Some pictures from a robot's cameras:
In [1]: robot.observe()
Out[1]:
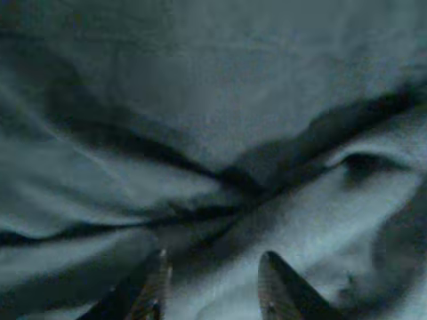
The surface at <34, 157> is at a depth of 6.3 in.
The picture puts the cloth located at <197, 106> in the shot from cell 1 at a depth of 5.6 in.
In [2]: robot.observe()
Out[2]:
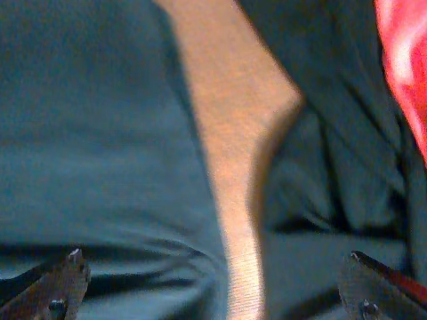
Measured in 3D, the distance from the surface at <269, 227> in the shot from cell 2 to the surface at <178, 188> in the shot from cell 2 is 2.8 in.
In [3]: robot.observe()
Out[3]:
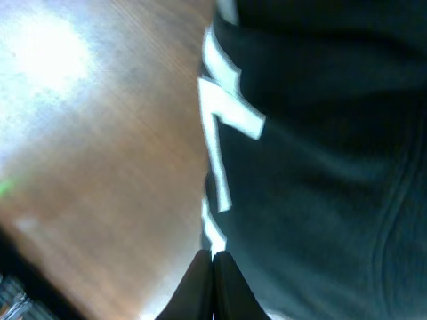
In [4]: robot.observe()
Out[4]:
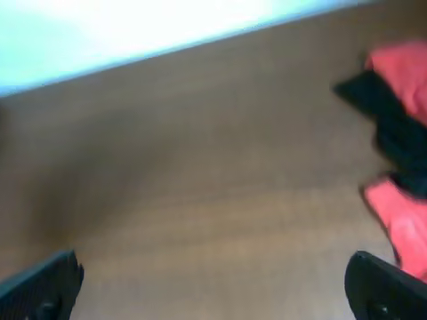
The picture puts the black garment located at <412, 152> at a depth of 17.6 in.
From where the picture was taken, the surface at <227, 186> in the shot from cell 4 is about 19.9 in away.
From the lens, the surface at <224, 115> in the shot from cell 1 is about 5.5 in away.
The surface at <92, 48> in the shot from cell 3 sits 8.1 in from the camera.
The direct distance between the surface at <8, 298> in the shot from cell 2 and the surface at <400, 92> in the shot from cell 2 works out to 8.9 in.
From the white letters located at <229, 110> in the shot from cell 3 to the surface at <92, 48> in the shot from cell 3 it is 4.4 in.
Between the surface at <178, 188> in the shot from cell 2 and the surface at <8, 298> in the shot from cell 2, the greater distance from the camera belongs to the surface at <178, 188> in the shot from cell 2.
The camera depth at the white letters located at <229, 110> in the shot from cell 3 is 7.0 in.
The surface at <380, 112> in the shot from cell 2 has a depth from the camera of 7.5 in.
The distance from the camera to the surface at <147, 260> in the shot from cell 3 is 10.4 in.
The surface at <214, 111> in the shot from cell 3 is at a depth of 7.2 in.
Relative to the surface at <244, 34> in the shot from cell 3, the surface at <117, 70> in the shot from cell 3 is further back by 1.6 in.
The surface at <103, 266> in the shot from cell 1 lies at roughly 6.7 in from the camera.
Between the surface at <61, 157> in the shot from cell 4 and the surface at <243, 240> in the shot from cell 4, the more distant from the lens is the surface at <61, 157> in the shot from cell 4.
